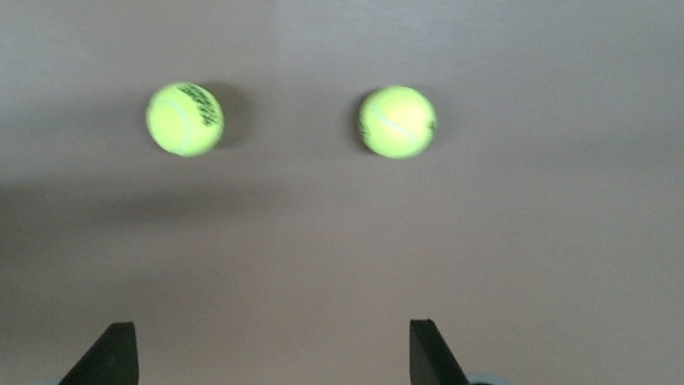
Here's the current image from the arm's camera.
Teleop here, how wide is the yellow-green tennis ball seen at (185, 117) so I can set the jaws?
69 millimetres
